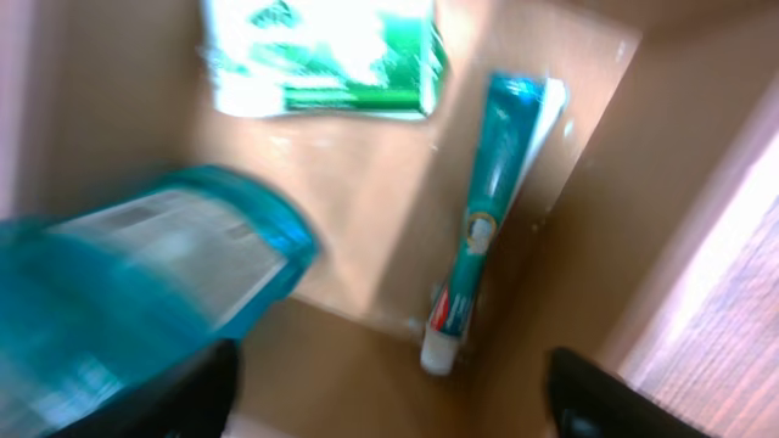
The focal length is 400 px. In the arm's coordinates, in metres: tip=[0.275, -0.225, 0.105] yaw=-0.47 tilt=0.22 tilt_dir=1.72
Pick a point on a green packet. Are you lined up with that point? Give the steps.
Green packet: pixel (342, 55)
Where the gripper would land: (417, 225)
Error right in the image ≈ -0.030 m
Error up in the image ≈ 0.078 m
Image right, in the arm's axes = (cos(yaw), sin(yaw)) = (cos(-0.47), sin(-0.47)) = (0.892, -0.453)
Image up, in the arm's axes = (-sin(yaw), cos(yaw)) = (0.453, 0.892)
Move = error right × image right + error up × image up = -0.030 × (0.892, -0.453) + 0.078 × (0.453, 0.892) = (0.009, 0.083) m
Target = tip + move = (0.275, -0.225) + (0.009, 0.083) = (0.284, -0.142) m
Length of the move = √(0.009² + 0.083²) = 0.083 m
Lined up (within 0.02 m)? 0.083 ≥ 0.02, so no
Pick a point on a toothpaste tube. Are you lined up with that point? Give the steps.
Toothpaste tube: pixel (526, 101)
Where the gripper would land: (417, 225)
Error right in the image ≈ 0.046 m
Error up in the image ≈ 0.062 m
Image right, in the arm's axes = (cos(yaw), sin(yaw)) = (cos(-0.47), sin(-0.47)) = (0.892, -0.453)
Image up, in the arm's axes = (-sin(yaw), cos(yaw)) = (0.453, 0.892)
Move = error right × image right + error up × image up = 0.046 × (0.892, -0.453) + 0.062 × (0.453, 0.892) = (0.069, 0.034) m
Target = tip + move = (0.275, -0.225) + (0.069, 0.034) = (0.344, -0.191) m
Length of the move = √(0.069² + 0.034²) = 0.077 m
Lined up (within 0.02 m)? 0.077 ≥ 0.02, so no
